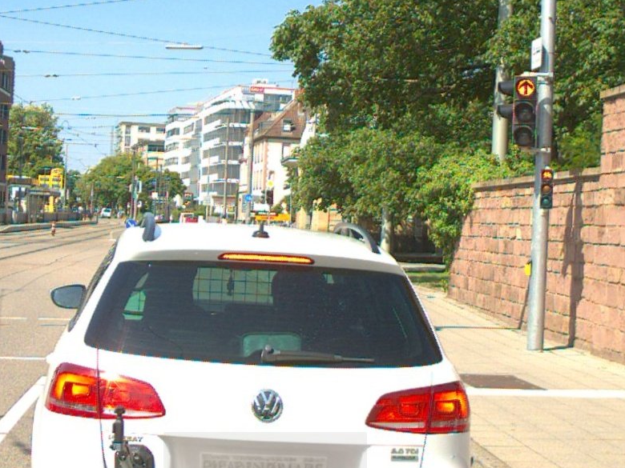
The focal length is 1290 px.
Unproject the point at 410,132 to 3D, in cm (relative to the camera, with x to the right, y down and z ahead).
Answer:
(298, -298, 3993)

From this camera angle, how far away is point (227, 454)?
4.57 m

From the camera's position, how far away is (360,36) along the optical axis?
1033 inches

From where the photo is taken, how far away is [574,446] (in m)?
8.52

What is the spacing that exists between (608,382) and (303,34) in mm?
17640

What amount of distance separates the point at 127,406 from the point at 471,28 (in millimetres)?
24606

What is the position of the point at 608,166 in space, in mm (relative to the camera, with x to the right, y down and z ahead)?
(3436, -762, 15296)

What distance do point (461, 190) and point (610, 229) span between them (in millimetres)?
7536

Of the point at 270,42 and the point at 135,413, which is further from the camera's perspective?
the point at 270,42

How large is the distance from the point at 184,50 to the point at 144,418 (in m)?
54.5

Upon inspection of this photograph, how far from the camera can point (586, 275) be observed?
53.0 ft

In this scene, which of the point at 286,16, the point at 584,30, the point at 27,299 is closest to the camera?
the point at 27,299

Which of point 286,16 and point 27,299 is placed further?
point 286,16

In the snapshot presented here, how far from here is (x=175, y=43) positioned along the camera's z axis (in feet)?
192

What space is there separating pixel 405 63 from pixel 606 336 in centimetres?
1295

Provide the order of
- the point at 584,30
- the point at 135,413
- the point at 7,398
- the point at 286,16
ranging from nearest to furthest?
the point at 135,413
the point at 7,398
the point at 584,30
the point at 286,16

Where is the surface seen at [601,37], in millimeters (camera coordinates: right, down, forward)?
(4598, -3006, 20943)

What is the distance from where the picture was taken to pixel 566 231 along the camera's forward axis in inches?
666

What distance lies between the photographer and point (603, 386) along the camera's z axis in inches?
469

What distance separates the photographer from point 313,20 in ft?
88.6

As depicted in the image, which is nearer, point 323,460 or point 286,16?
point 323,460

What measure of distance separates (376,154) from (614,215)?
2732 centimetres

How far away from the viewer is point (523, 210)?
63.3 ft
